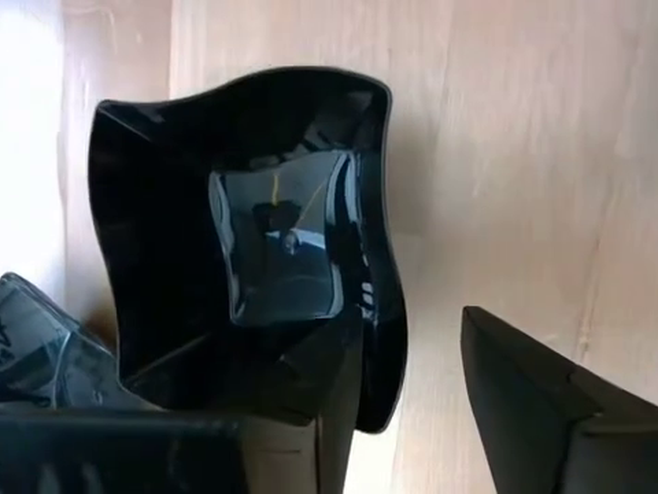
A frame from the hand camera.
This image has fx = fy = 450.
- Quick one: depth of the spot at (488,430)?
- Roughly 8.3 centimetres from the viewpoint.
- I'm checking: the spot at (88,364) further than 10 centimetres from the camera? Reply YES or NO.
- YES.
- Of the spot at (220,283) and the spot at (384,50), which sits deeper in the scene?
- Looks like the spot at (220,283).
